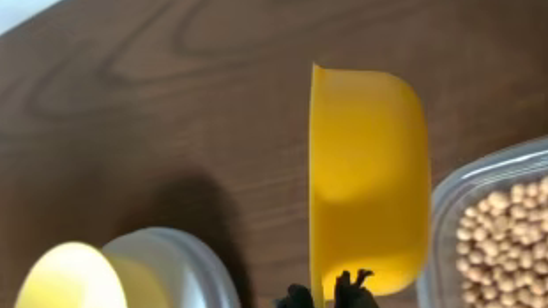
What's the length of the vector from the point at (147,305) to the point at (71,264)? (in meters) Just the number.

0.069

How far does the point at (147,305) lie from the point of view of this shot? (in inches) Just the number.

13.8

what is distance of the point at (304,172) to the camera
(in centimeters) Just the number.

37.9

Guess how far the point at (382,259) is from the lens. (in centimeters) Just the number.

10.0

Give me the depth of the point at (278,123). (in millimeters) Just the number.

400

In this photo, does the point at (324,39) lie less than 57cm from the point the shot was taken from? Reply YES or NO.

YES.

